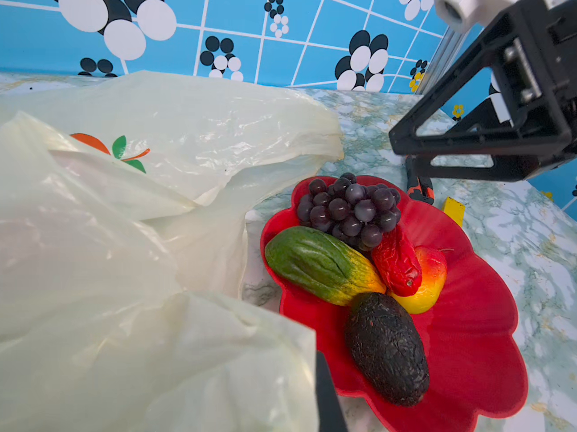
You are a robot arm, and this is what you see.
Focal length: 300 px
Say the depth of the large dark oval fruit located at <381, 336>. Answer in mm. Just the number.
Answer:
233
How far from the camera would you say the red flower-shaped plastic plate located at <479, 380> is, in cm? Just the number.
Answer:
24.2
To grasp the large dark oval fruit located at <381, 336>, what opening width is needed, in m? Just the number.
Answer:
0.053
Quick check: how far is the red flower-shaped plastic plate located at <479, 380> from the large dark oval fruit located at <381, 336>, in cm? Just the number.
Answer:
9.0
